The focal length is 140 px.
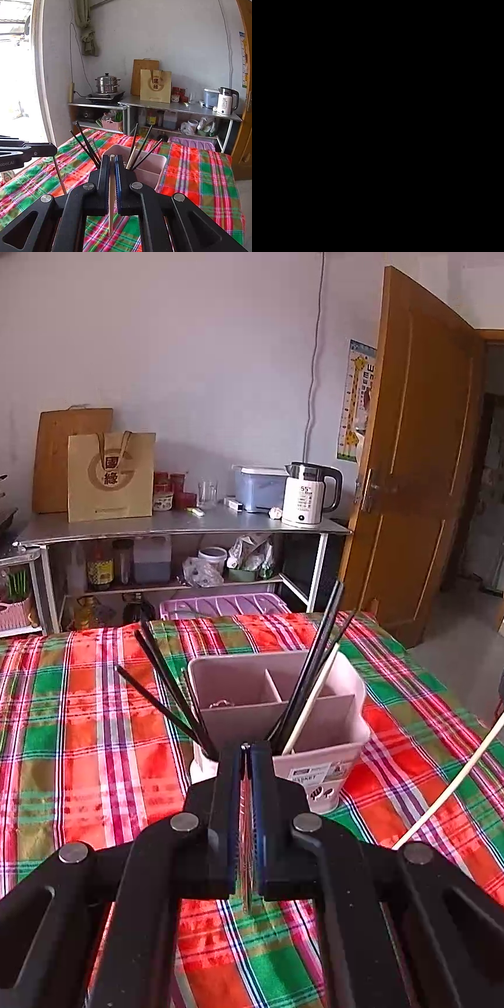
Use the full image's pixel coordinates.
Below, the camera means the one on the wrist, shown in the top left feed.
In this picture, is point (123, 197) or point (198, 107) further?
point (198, 107)

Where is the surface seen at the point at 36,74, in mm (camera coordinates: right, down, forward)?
(-913, -536, 1111)

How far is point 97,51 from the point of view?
162.7 cm

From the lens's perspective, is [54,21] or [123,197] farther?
[54,21]

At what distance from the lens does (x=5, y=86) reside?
6.507ft

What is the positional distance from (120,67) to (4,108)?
270.3cm

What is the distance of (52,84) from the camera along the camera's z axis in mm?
1250

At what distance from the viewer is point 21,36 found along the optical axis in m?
1.885

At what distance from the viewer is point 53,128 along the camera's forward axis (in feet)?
4.555

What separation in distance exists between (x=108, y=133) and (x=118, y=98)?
2.698ft

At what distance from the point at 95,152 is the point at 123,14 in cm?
171.5

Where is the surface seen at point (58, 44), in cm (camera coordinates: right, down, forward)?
(-71.8, -90.4, 115.4)

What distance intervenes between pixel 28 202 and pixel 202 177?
0.587m

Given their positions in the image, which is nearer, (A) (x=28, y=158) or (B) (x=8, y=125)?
(A) (x=28, y=158)

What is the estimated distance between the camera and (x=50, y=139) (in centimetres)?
144.7

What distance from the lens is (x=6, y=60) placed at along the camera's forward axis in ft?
5.973

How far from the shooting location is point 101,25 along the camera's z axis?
1.451 metres
